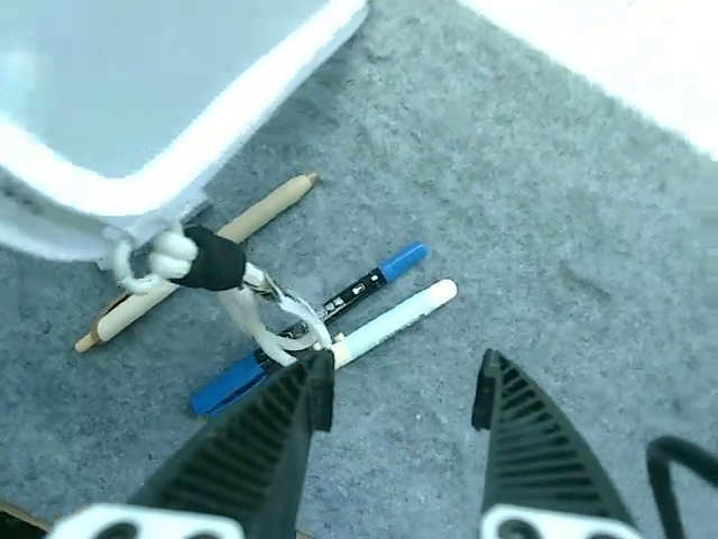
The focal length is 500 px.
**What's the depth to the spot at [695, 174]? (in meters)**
0.276 meters or so.

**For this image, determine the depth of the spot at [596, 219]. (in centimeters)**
Depth: 27.2 centimeters.

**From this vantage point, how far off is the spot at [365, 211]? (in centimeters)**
The depth is 26.4 centimeters.

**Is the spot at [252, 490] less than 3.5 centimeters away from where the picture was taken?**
Nope

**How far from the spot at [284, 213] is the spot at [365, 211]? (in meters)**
About 0.042 meters, straight-line.

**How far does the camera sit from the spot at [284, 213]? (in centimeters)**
Roughly 26.2 centimeters from the viewpoint.

